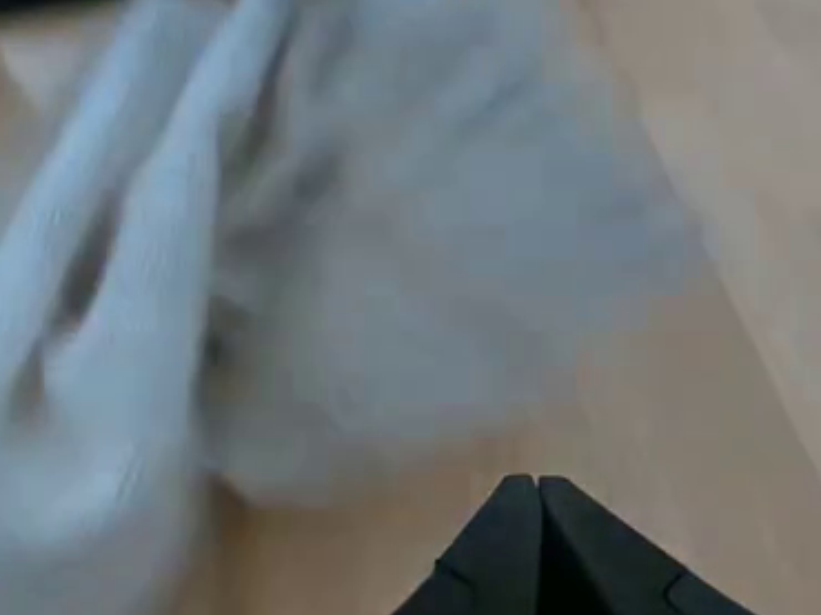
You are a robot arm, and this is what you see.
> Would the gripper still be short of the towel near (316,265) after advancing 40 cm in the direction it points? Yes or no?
no
